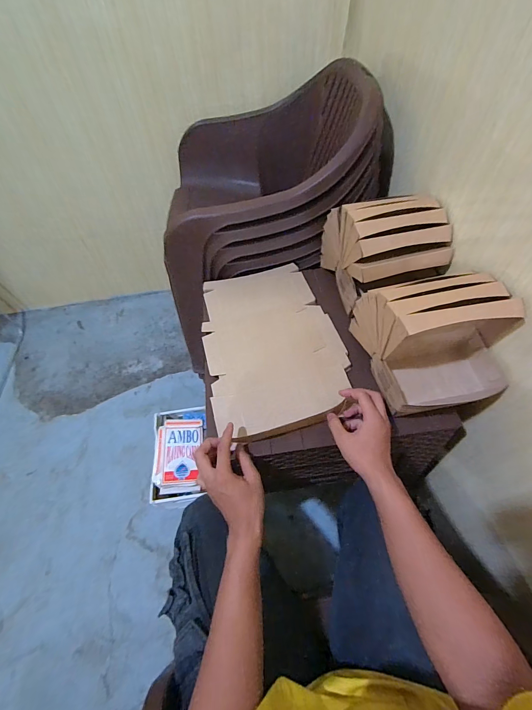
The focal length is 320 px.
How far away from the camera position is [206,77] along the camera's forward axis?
39.99 inches

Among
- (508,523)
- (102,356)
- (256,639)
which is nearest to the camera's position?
(256,639)

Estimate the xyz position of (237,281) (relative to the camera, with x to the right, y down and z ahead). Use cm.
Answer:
(-6.8, -17.9, 78.4)

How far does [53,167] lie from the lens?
1.203m

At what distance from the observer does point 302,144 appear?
1.021 metres

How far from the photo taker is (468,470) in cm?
65.7

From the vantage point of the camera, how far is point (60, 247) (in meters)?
1.469

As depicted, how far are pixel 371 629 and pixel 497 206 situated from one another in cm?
68.0

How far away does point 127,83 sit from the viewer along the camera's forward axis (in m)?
1.024

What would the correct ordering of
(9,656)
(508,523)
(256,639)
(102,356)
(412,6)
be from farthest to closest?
(102,356) > (9,656) > (412,6) > (508,523) > (256,639)

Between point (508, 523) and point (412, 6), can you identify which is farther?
point (412, 6)

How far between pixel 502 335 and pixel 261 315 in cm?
44.5

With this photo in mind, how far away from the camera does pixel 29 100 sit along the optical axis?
1036 millimetres

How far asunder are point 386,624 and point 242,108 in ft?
4.540

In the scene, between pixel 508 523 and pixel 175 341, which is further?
pixel 175 341

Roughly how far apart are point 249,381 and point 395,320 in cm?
28.4

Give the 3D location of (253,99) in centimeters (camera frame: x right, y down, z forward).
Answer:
(-4.3, -84.3, 106.8)

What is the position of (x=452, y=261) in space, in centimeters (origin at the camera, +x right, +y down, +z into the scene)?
(35.7, -17.9, 62.1)

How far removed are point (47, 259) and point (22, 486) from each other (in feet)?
3.295

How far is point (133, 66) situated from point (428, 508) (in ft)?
4.948

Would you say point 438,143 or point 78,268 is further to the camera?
point 78,268

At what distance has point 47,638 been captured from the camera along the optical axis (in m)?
0.895

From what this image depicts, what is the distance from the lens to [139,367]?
1396 millimetres
